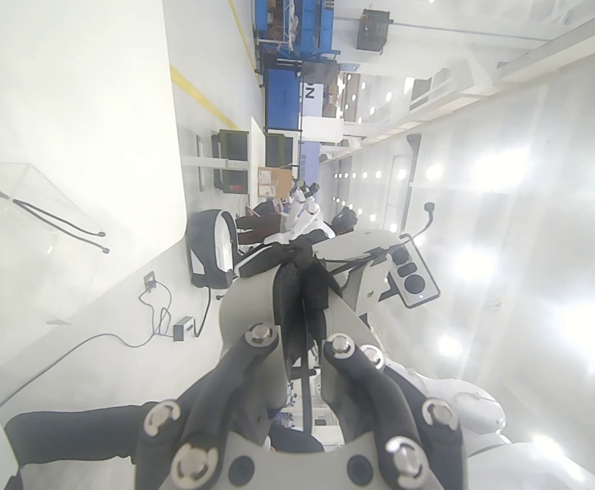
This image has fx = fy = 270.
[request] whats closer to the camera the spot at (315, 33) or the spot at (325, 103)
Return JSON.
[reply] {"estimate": "spot at (315, 33)"}
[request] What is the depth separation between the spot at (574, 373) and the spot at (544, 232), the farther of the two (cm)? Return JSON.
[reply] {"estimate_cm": 63}
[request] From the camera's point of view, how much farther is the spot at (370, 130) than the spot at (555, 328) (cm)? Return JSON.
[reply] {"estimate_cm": 329}
